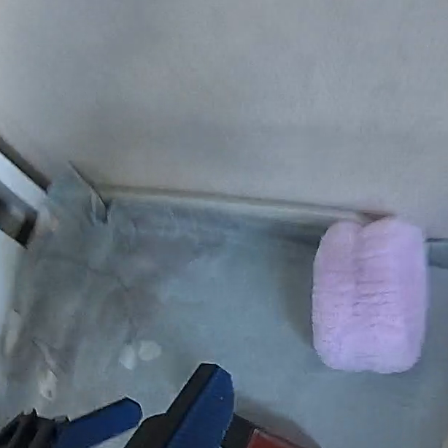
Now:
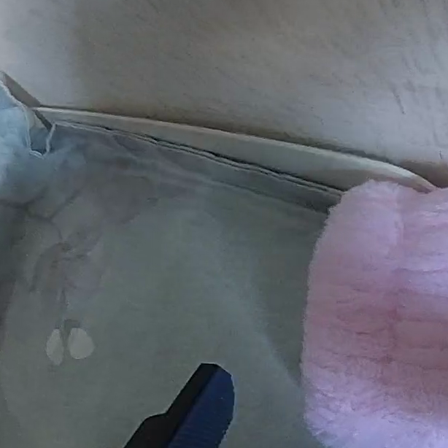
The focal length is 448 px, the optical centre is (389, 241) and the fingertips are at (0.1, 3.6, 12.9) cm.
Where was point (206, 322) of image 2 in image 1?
[242, 322]
